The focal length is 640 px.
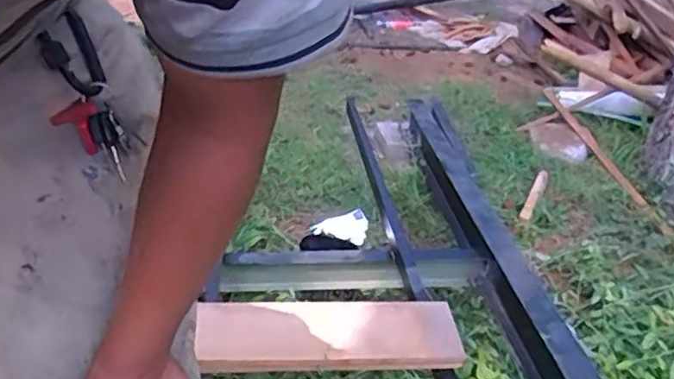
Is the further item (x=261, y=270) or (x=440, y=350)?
(x=261, y=270)

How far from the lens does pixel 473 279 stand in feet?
6.129

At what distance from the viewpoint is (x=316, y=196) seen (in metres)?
2.490

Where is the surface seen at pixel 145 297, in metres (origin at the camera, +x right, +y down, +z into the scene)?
(-0.135, 0.076, 0.451)

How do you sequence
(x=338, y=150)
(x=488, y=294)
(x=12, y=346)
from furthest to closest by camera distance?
(x=338, y=150) > (x=488, y=294) > (x=12, y=346)

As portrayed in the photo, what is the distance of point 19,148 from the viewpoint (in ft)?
1.538

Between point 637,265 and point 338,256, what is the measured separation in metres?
1.045

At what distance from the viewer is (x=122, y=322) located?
0.465m

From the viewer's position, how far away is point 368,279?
1.809 metres

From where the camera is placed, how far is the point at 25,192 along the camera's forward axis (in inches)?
18.64

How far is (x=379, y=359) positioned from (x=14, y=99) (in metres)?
0.947

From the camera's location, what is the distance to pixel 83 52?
1.616 feet

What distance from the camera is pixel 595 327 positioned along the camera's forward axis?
1.887 m

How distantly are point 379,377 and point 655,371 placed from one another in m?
0.752

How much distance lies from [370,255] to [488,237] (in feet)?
1.126

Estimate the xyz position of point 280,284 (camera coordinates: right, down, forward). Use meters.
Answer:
(-0.158, 0.267, 1.801)

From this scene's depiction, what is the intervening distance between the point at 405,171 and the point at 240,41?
7.360 feet

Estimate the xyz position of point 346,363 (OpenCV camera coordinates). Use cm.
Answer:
(1.9, 34.2, 125.5)

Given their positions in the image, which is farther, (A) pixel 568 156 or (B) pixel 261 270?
(A) pixel 568 156

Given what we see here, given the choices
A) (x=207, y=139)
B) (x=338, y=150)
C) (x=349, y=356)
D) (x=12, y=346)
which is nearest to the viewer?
(x=207, y=139)

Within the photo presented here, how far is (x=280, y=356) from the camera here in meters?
1.307

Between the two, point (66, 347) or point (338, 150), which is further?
point (338, 150)

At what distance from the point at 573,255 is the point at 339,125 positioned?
1.098m
